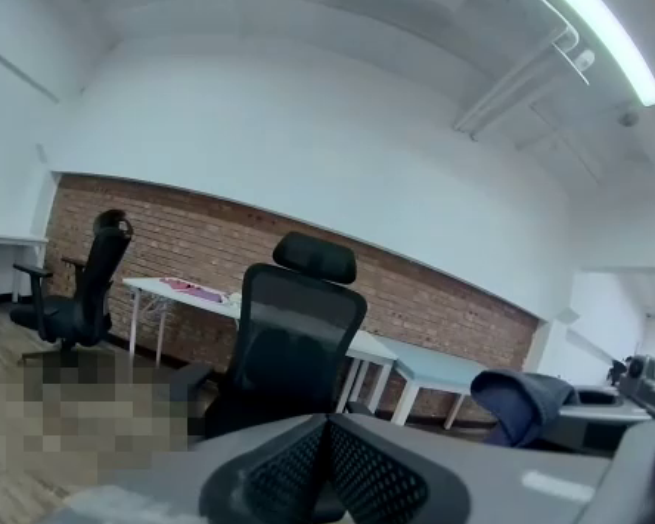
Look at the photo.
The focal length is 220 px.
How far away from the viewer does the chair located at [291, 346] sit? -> It's 79.1 centimetres away.
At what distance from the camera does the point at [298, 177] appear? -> 156.4 centimetres, roughly.
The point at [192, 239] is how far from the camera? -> Looks like 155.5 centimetres.
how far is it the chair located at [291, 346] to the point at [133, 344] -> Roughly 109.3 centimetres in a straight line.
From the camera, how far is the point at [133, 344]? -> 102.6 centimetres or so.
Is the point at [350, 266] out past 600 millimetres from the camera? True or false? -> true
